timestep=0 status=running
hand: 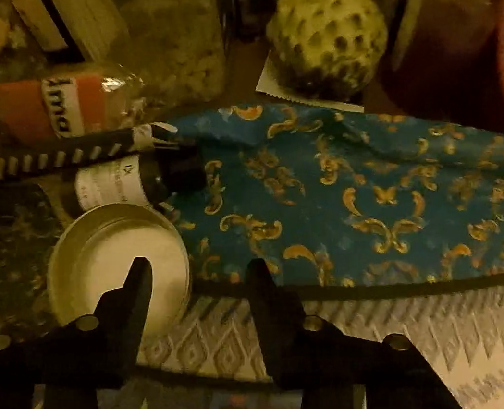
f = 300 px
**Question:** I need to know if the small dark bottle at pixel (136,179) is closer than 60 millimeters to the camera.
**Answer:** no

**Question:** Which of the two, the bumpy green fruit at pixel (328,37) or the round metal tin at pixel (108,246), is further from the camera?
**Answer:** bumpy green fruit

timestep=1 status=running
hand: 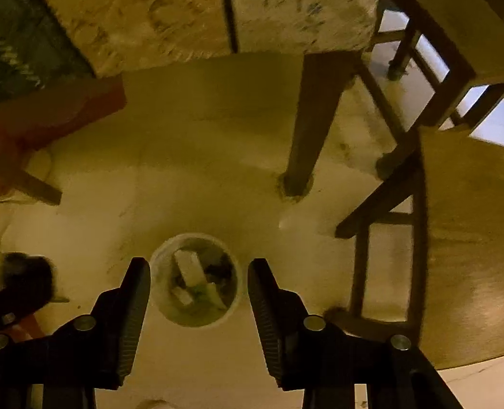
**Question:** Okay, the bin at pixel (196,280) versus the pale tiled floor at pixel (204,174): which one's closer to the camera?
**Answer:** bin

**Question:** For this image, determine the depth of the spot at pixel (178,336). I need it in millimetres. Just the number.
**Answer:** 615

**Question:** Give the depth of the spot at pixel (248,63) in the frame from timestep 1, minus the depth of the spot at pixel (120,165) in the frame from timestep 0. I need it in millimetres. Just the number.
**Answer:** 671

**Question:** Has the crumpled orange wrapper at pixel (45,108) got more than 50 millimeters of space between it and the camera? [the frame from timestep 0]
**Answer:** yes

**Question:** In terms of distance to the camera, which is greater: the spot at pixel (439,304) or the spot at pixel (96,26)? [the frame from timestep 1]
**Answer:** spot at pixel (439,304)

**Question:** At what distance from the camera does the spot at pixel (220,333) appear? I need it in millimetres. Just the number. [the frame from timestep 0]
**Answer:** 123

